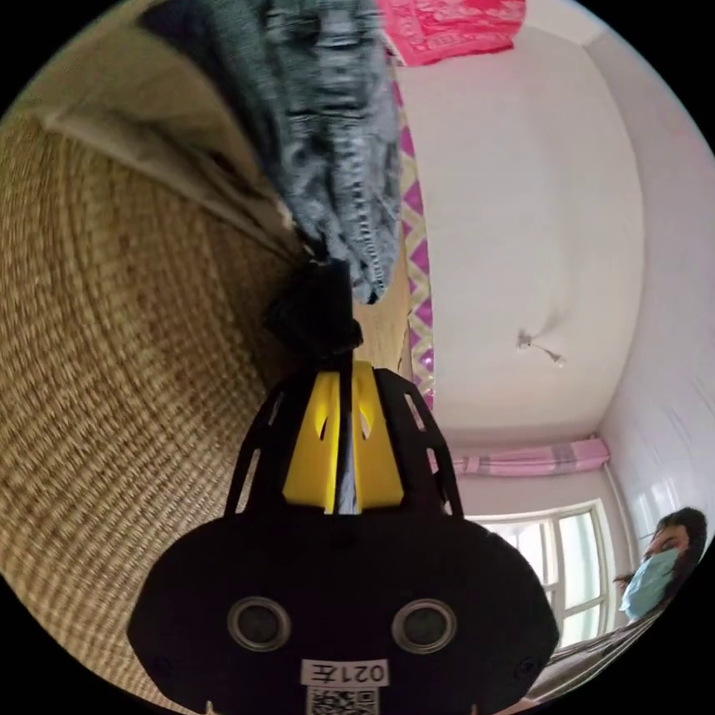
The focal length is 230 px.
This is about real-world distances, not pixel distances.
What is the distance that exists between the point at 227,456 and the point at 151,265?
4.83 inches

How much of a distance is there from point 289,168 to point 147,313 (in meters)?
0.116

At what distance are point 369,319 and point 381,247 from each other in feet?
0.946

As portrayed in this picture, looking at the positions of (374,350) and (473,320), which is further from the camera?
(473,320)

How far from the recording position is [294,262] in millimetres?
208

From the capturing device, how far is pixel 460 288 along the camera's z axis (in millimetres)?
1503

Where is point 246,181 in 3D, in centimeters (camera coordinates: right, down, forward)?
(-7.0, -11.3, 11.4)

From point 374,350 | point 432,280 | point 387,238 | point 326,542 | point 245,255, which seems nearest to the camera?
point 326,542

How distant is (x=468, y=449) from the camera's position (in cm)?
206.6

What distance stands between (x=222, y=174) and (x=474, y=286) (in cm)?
168.8

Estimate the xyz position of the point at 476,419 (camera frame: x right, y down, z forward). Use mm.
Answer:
(1133, 582, 2014)

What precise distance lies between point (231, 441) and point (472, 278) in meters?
1.691

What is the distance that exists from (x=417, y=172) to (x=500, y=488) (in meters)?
2.606

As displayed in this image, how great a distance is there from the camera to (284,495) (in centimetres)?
6.0

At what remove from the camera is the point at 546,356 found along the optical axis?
1.577m

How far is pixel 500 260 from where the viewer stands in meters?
1.339

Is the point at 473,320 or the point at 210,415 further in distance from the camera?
the point at 473,320

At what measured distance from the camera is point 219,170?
3.88 inches

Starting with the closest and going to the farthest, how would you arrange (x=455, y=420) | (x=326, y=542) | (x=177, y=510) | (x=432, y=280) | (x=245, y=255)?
1. (x=326, y=542)
2. (x=177, y=510)
3. (x=245, y=255)
4. (x=432, y=280)
5. (x=455, y=420)

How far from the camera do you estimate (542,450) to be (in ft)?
5.564

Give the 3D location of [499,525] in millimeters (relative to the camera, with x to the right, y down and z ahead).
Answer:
(1296, 1501, 1546)

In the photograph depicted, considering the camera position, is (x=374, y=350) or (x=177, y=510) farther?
(x=374, y=350)

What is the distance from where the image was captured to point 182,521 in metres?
0.089
